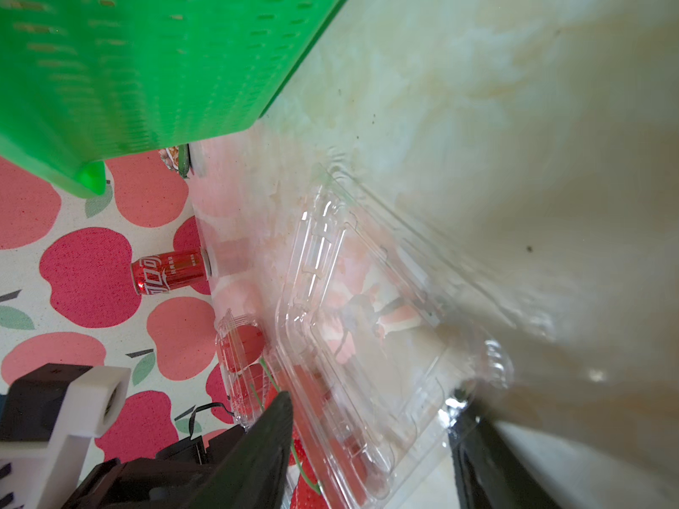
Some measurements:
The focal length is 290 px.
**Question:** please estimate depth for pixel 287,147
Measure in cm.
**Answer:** 17 cm from the camera.

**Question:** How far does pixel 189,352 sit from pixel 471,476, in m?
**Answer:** Roughly 0.76 m.

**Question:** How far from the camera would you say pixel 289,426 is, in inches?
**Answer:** That's 4 in.

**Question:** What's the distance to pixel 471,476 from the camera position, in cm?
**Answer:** The depth is 8 cm.

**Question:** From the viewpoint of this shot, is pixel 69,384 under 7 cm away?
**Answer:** No.

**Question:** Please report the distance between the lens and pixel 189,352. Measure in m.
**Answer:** The camera is 0.72 m from pixel 189,352.

